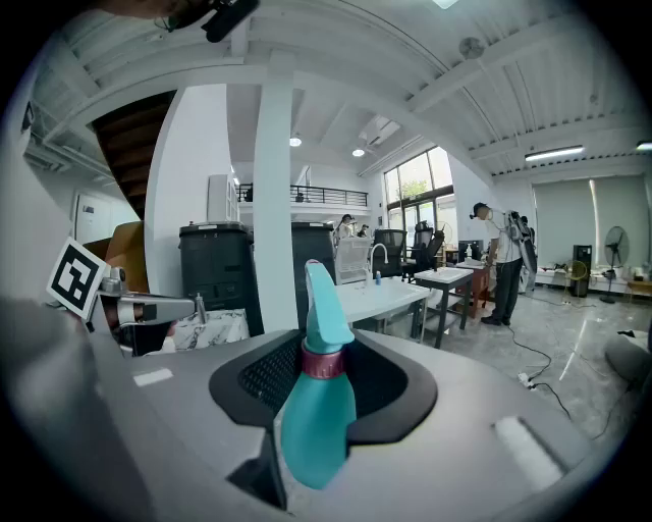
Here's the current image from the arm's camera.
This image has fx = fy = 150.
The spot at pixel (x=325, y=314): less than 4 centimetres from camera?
No.
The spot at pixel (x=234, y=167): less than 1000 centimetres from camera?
Yes.
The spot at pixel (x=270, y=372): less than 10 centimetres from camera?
Yes.
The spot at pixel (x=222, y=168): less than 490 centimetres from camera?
Yes.
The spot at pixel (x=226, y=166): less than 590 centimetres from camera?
Yes.
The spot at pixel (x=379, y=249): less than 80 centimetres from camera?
No.
